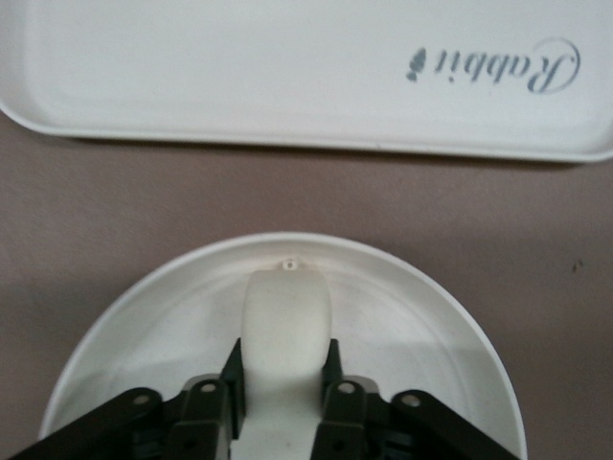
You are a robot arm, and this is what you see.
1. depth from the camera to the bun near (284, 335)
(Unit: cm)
13.3 centimetres.
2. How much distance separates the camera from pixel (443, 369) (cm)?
17.0 centimetres.
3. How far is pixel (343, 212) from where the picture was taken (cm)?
17.6 centimetres.
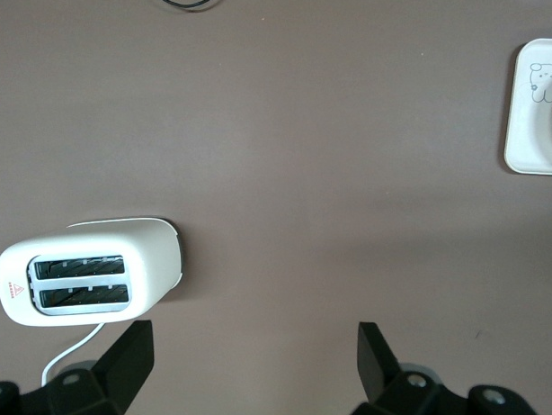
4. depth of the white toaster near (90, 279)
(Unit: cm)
50.4 centimetres.
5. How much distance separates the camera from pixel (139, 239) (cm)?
51.2 centimetres.
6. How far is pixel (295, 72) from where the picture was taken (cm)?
60.6 centimetres.
